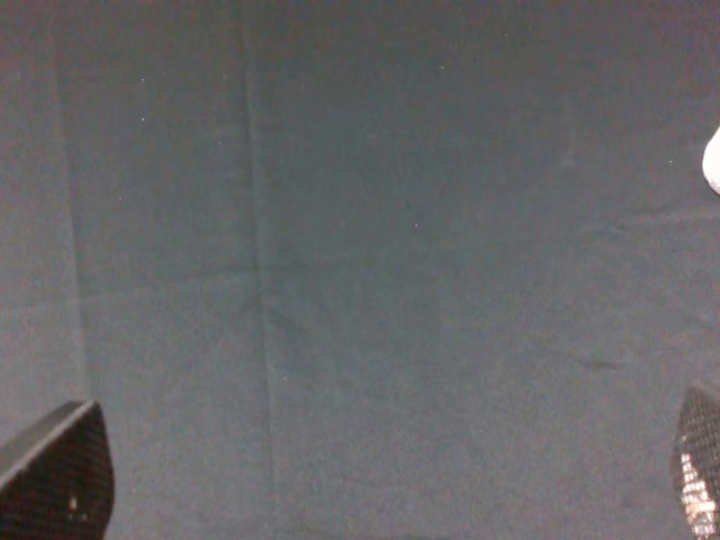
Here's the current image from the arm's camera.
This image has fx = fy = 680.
**Question:** Give me the direct distance from the surface at (437, 513) to the surface at (632, 92). Answer in m.
**Answer:** ~0.307 m

**Question:** Which is nearest the camera out of the surface at (632, 92) and the surface at (437, 513)?
**Answer:** the surface at (437, 513)

**Question:** Which of the surface at (327, 393) and the surface at (219, 114) is at the front, depth-wise?
**Answer:** the surface at (327, 393)

**Question:** How far off is the surface at (9, 48) from whoever took this picture (m)?
**Answer:** ~0.493 m

**Question:** Check whether the distance from the camera to the surface at (131, 95) is below 0.8 m.
**Answer:** yes

**Question:** Need depth of the surface at (135, 296) from the camera. Answer in m.
**Answer:** ~0.394 m

**Question:** In the actual world, the surface at (9, 48) is how far from the surface at (327, 393) (m)?
**Answer:** ~0.350 m

**Question:** If I drew a straight line from the surface at (135, 296) to the surface at (131, 95), how long would it be (m)?
**Answer:** ~0.157 m

